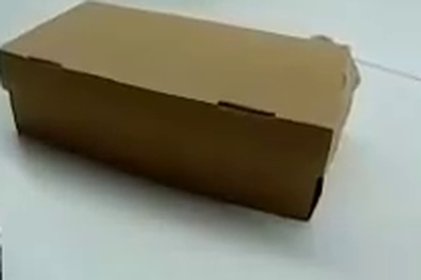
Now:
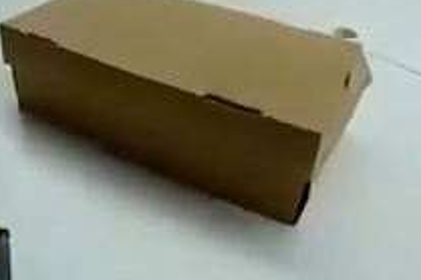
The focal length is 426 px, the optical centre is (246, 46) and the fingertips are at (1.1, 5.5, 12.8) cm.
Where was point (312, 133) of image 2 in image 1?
[326, 130]
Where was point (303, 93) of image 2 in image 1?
[309, 95]
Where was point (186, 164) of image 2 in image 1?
[194, 172]
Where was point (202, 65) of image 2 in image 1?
[206, 76]
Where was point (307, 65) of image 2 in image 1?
[307, 70]
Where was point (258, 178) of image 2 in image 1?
[269, 179]
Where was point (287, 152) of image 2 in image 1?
[296, 151]
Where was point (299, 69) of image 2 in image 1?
[301, 74]
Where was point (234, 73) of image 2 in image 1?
[239, 81]
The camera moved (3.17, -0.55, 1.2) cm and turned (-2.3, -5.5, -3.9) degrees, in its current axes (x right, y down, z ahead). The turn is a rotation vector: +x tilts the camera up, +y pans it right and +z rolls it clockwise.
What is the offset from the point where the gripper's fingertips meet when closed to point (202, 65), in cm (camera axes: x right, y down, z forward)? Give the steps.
Same point in image 1: (206, 76)
Lens distortion: small
Without the rotation = (206, 76) rotated by (2.3, 5.5, 3.9) degrees = (246, 57)
Parallax in x = 246 - 202 = 44 px
Pixels from centre = 246 - 246 = 0 px
Depth = (focal length · move right - pixels from centre · move ahead) / parallax = (426 · 3.17 - 0 · 1.2) / 44 = (1350.42 - 0) / 44 = 1350.42 / 44 = 30.7 cm
Right of the camera = (x - centre x) · depth / focal length = (202 - 246) · 30.7 / 426 = -3.2 cm
Down from the camera = (y - centre y) · depth / focal length = (65 - 46) · 30.7 / 426 = 1.4 cm
Offset = (right, down, depth) - fingertips = (-3.2, 1.4, 30.7) - (1.1, 5.5, 12.8) = (-4.3, -4.1, 17.9) cm
Between the fingers? no
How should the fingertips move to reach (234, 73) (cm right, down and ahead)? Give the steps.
Same point in image 1: (239, 81)
Lens distortion: small
Without the rotation = (239, 81) rotated by (2.3, 5.5, 3.9) degrees = (278, 65)
Parallax in x = 278 - 234 = 44 px
Pixels from centre = 278 - 246 = 32 px
Depth = (focal length · move right - pixels from centre · move ahead) / parallax = (426 · 3.17 - 32 · 1.2) / 44 = (1350.42 - 38.4) / 44 = 1312.02 / 44 = 29.8 cm
Right of the camera = (x - centre x) · depth / focal length = (234 - 246) · 29.8 / 426 = -0.8 cm
Down from the camera = (y - centre y) · depth / focal length = (73 - 46) · 29.8 / 426 = 1.9 cm
Offset = (right, down, depth) - fingertips = (-0.8, 1.9, 29.8) - (1.1, 5.5, 12.8) = (-1.9, -3.6, 17.0) cm
Between the fingers? no
